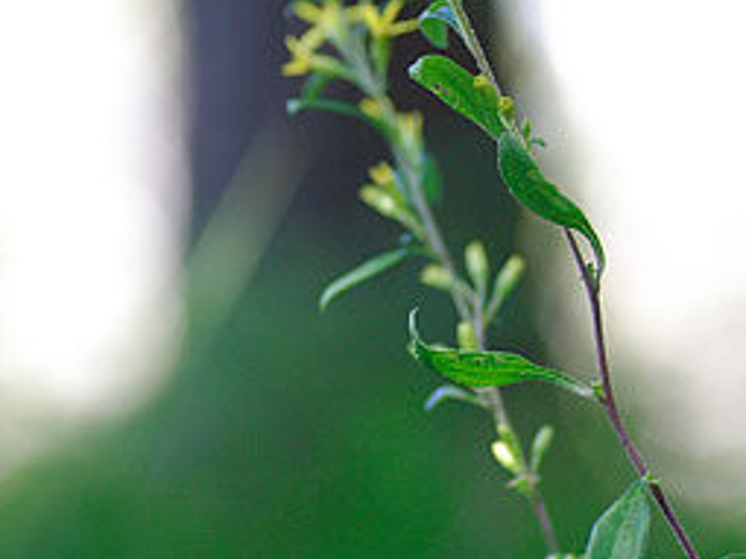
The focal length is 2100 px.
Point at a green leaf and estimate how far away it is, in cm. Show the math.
Position in the image: (492, 370)
Edge pixels: (413, 352), (592, 390)
Apparent span = √((592 − 413)² + (390 − 352)²) = 183 px
Physical span ≈ 3.1 cm
Distance = focal length × physical span / apparent span = 2100 × 3.1 / 183 = 35.6 cm
